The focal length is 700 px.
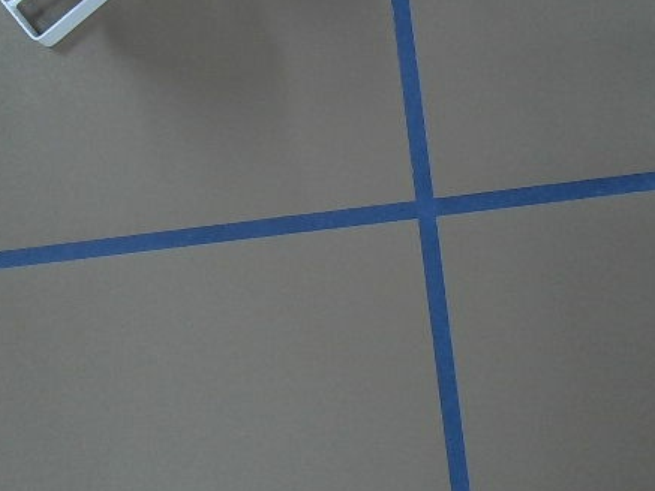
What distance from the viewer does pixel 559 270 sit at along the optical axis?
0.371 metres

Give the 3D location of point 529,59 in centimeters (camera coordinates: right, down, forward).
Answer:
(11.0, -10.2, 37.2)

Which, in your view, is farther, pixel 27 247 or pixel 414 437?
pixel 27 247

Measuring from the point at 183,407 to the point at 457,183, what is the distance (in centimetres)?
19.6

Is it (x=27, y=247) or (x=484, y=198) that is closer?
(x=484, y=198)

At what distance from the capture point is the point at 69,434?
0.404m

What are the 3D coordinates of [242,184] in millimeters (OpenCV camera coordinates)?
(-48, -34, 392)

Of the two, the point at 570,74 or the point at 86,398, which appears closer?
the point at 570,74

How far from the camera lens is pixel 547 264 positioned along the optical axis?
37.2 cm

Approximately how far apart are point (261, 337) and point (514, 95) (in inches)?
7.58

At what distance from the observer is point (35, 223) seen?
406 mm

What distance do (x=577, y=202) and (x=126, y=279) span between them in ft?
0.830

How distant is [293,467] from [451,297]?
0.128 meters

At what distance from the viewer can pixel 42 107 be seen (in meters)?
0.406

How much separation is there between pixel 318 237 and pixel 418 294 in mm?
63

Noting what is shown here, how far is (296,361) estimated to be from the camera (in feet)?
1.273

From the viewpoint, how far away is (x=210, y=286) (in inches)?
15.50

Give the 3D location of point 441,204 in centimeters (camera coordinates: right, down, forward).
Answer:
(6.2, -2.2, 37.8)

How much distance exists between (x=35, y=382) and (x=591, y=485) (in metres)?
0.311

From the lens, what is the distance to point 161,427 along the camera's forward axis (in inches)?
15.63

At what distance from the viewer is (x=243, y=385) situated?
0.391 meters
